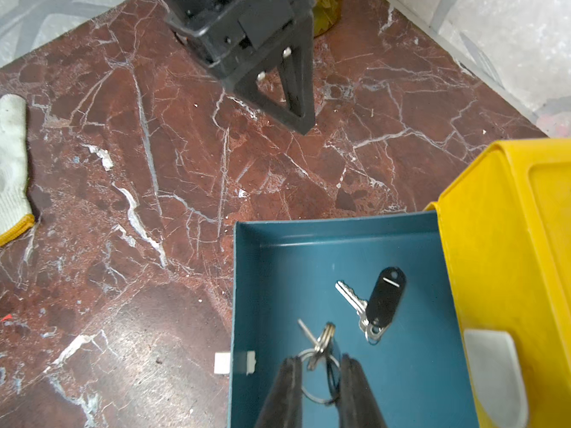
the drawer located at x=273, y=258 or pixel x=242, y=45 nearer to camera That would be pixel x=242, y=45.
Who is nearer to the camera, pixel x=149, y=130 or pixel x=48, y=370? Pixel x=48, y=370 is the nearer one.
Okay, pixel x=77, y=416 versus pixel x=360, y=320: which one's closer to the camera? Looks like pixel x=360, y=320.
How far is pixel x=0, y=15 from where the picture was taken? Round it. Approximately 47 centimeters.
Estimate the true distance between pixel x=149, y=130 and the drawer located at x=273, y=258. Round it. Straight line: 26 centimeters.
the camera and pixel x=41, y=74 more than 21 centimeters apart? Yes.
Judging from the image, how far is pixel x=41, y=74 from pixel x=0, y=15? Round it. Just about 12 centimeters.
